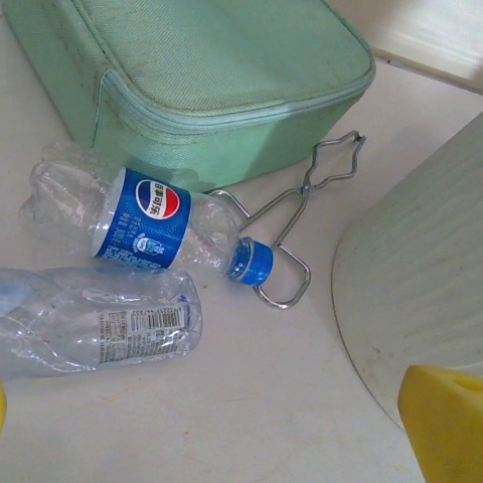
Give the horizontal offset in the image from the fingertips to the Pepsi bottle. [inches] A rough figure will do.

Left 1in.

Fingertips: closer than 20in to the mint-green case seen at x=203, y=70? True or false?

True.

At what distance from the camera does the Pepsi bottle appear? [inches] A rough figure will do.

9in.

